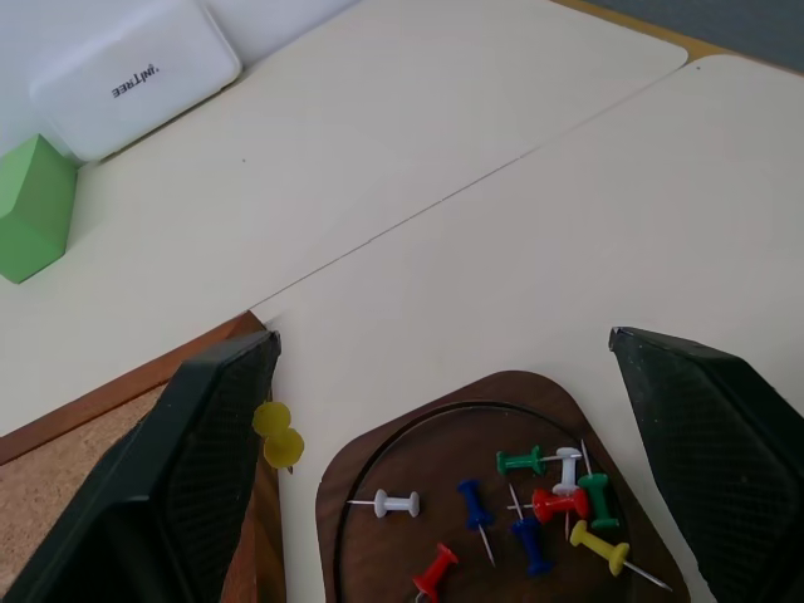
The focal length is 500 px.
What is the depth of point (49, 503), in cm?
21.4
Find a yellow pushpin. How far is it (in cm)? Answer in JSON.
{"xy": [283, 449], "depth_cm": 9.0}
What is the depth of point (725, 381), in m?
0.07
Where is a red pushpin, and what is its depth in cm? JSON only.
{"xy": [545, 503], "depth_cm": 13.8}
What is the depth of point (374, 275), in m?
0.24
